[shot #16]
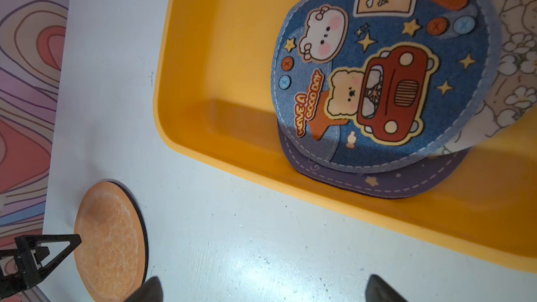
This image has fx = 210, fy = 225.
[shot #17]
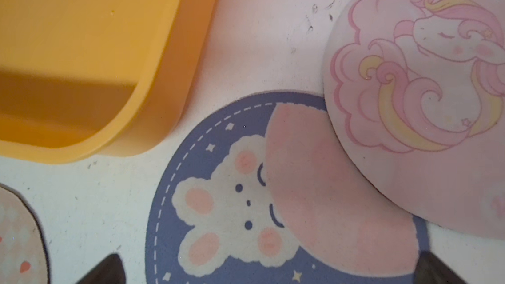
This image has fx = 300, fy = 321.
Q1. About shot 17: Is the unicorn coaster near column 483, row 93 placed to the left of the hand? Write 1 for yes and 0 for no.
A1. 0

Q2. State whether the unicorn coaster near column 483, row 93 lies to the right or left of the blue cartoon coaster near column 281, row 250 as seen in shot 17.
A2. Right

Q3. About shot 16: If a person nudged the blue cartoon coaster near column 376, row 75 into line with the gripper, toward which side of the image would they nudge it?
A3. Left

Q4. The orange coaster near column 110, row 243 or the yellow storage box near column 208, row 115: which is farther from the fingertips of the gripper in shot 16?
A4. The orange coaster

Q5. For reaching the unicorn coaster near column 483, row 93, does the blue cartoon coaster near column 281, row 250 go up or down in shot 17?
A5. Up

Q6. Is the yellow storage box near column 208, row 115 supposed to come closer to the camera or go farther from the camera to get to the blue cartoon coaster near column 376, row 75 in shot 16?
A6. Closer

